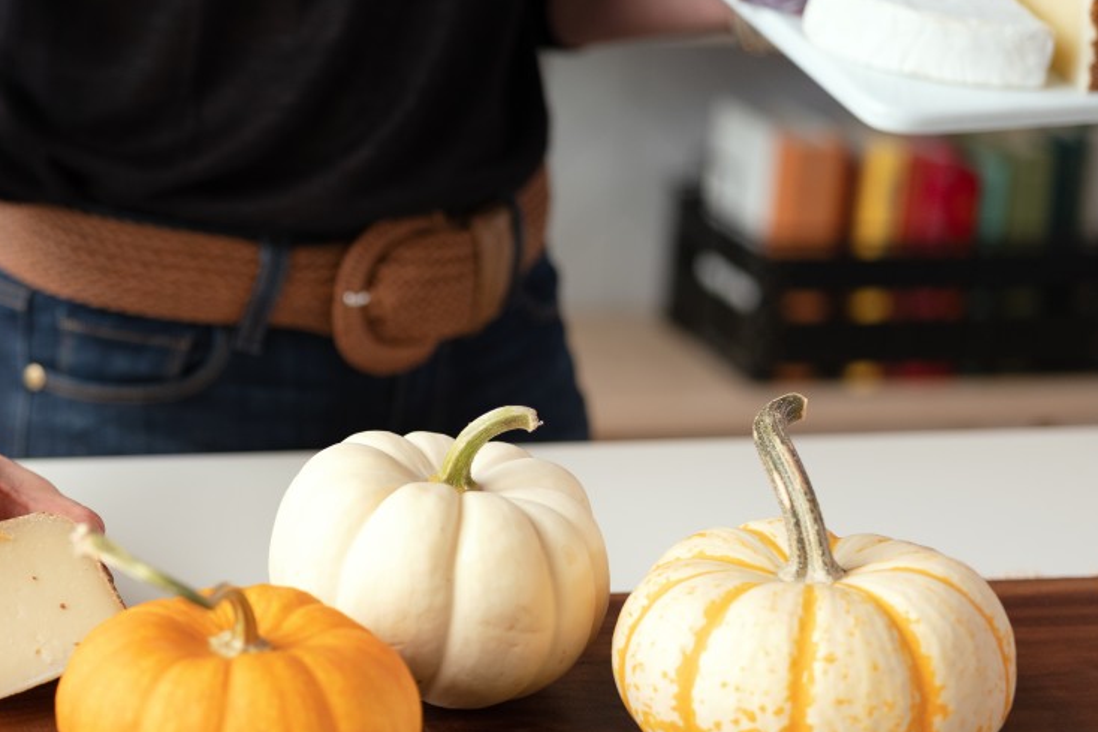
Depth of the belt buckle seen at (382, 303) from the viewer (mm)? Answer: About 1394 millimetres
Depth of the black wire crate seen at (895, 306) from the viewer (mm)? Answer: About 2321 millimetres
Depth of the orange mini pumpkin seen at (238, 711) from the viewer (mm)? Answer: About 928 millimetres
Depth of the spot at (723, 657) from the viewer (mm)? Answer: About 962 millimetres
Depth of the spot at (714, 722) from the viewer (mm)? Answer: About 965 millimetres
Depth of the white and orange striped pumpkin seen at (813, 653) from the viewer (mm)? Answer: About 958 millimetres
